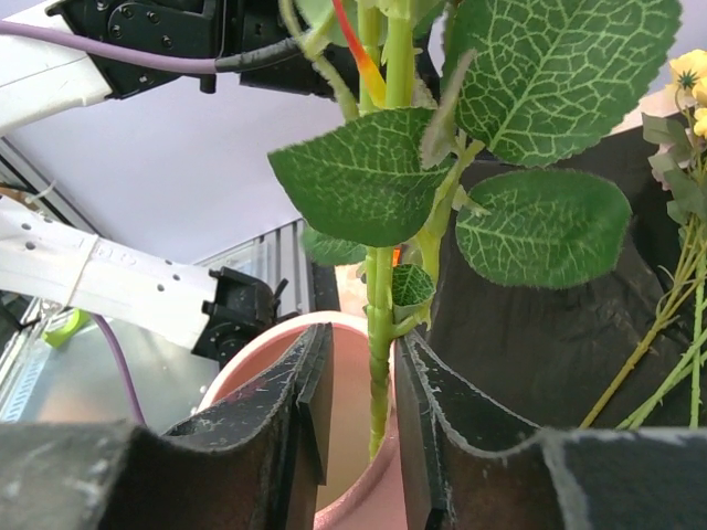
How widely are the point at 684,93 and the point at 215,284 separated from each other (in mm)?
535

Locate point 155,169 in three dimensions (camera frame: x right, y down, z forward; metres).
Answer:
(-0.286, -0.138, 0.700)

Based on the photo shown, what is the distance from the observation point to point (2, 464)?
0.107 feet

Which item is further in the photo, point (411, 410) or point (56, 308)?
point (56, 308)

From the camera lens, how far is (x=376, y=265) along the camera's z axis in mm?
121

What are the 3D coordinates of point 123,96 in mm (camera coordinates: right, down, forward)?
(-145, -106, 306)

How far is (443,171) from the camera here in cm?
11.0

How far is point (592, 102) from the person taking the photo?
0.10m

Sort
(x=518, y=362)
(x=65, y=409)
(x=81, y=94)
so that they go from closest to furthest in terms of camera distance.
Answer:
1. (x=81, y=94)
2. (x=518, y=362)
3. (x=65, y=409)

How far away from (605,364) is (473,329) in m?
0.12

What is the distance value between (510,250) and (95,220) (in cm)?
75.2

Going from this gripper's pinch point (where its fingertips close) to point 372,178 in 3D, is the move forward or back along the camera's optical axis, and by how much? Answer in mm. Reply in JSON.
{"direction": "back", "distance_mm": 45}

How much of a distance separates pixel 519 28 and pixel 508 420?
8.3 centimetres

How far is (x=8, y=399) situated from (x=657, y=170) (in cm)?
92.7

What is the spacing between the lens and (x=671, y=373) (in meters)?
0.36

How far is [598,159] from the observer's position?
56.7 centimetres

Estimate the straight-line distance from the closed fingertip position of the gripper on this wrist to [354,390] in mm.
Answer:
63

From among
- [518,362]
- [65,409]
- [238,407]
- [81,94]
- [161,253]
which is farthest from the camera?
[161,253]

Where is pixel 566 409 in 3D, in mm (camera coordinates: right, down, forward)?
(180, 122, 395)

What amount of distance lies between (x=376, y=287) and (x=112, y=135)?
2.159ft

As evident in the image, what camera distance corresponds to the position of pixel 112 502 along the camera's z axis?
0.03 meters

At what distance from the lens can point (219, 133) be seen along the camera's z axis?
675mm

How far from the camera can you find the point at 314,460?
0.344 ft

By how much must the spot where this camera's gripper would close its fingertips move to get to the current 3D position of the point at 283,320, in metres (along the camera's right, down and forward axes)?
(-0.091, 0.050, 0.464)

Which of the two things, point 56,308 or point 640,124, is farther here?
point 56,308

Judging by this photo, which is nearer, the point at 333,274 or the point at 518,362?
the point at 518,362

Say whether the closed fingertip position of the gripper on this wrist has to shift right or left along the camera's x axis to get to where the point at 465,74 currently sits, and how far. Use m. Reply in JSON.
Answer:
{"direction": "right", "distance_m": 0.023}
